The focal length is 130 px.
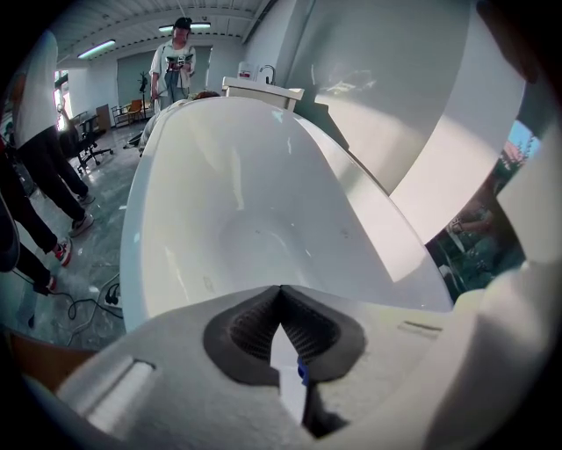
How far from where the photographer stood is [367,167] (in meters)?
0.561

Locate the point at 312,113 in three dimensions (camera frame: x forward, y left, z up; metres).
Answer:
(0.817, -0.240, 0.822)

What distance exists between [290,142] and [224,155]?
0.334 metres

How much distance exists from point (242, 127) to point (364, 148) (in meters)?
0.608

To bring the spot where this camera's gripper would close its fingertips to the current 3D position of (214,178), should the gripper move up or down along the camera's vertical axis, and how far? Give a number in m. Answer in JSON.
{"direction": "up", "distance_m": 0.245}

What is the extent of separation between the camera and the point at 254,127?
555 millimetres

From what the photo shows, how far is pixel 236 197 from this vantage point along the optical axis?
2.074 feet

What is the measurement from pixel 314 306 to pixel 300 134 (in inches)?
29.62

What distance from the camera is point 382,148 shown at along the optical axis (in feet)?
1.545

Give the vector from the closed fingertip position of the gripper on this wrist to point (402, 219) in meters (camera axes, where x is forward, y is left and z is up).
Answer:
(0.215, -0.370, 0.066)

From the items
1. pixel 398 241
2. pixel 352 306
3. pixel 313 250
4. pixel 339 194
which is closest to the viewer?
pixel 352 306

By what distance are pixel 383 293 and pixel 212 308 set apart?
0.539 m

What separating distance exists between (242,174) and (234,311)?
63.2 centimetres

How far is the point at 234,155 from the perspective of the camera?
0.555m

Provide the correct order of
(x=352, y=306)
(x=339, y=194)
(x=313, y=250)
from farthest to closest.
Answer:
(x=313, y=250) → (x=339, y=194) → (x=352, y=306)

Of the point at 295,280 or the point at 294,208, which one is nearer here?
the point at 295,280

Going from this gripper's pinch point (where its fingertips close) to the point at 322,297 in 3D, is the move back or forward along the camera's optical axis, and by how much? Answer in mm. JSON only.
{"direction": "back", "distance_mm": 33}

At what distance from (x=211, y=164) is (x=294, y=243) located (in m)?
0.533

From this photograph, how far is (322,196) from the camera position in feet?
1.912

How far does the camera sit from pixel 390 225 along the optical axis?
1.184 feet

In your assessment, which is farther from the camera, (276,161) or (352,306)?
(276,161)

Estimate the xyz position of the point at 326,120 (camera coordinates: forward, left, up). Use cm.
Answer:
(72.8, -30.5, 68.0)

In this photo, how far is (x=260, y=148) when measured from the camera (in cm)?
59.5

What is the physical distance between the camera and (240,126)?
20.77 inches

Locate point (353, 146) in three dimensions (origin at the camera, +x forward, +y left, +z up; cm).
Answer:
(60.7, -39.6, 41.7)

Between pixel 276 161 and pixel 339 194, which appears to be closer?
pixel 339 194

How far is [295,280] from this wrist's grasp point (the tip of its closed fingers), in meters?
0.487
